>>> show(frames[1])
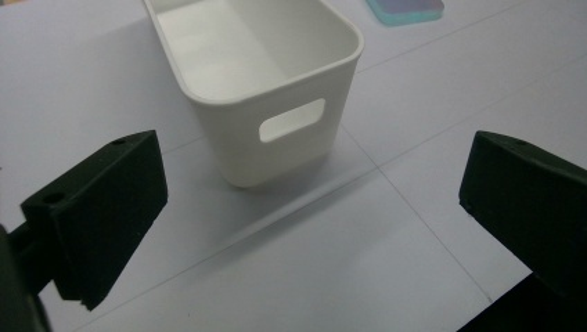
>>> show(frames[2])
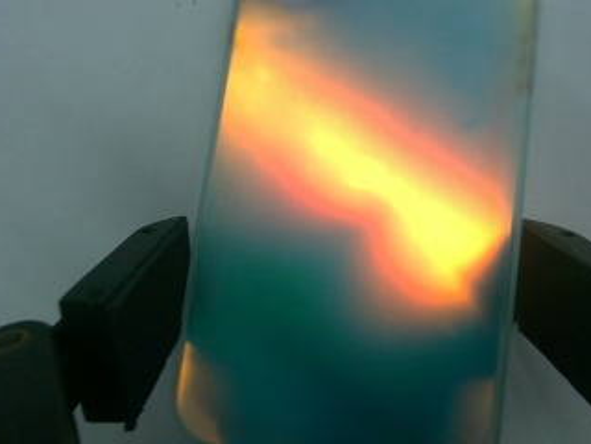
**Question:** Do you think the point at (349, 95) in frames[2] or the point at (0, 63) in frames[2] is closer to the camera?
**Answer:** The point at (349, 95) in frames[2] is closer to the camera.

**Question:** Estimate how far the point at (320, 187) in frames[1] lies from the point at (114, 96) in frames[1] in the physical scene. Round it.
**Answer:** roughly 0.20 m

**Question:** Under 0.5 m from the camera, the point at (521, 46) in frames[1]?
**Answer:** yes

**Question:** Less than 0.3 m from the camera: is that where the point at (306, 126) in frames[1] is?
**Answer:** yes

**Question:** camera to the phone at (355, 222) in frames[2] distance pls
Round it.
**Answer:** Roughly 0.08 m from the viewpoint.

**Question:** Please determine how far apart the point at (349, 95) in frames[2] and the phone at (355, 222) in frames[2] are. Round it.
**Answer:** 0.03 m

